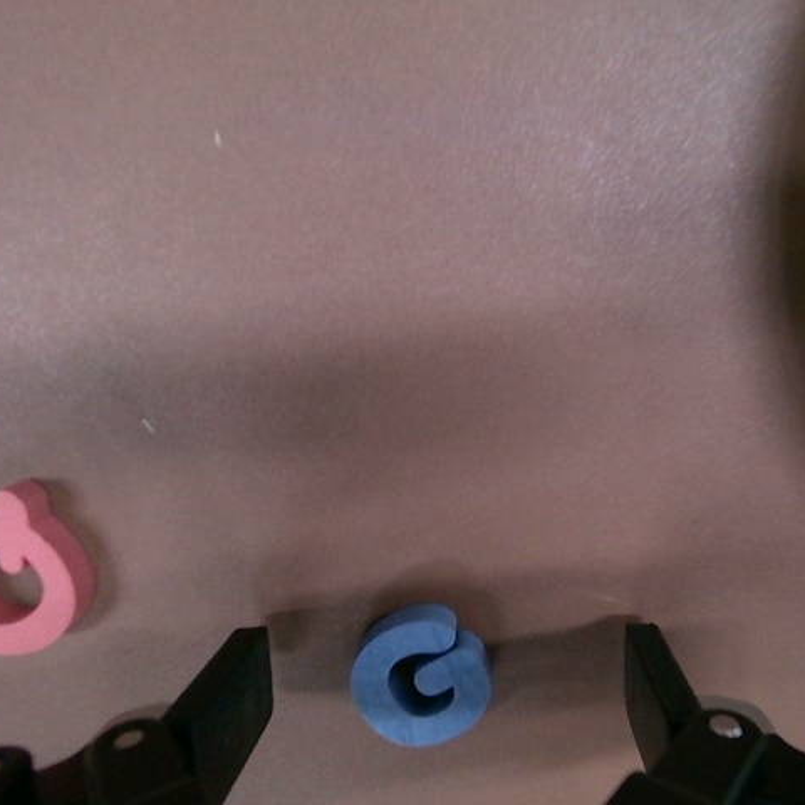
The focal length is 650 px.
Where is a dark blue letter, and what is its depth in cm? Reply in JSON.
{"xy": [420, 675], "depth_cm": 14.5}
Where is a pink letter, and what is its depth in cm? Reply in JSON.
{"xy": [15, 569], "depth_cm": 13.9}
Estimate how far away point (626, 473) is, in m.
0.142
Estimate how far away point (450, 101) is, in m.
0.126
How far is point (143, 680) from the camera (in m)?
0.153
